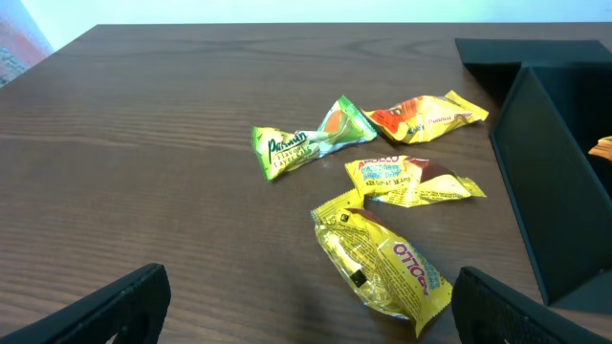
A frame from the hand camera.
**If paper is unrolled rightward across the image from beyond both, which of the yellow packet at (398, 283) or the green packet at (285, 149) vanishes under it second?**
The yellow packet.

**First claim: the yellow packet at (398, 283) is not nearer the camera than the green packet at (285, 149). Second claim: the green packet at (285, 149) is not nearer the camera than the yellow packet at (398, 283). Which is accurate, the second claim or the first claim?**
The second claim.

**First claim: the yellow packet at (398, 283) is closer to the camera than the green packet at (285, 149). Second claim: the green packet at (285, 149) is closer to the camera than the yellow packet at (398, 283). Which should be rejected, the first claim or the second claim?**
The second claim.

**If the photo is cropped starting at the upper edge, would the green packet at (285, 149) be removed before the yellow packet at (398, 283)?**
Yes.

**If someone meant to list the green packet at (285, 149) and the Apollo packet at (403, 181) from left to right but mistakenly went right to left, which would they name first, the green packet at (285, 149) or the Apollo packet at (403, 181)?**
The Apollo packet.

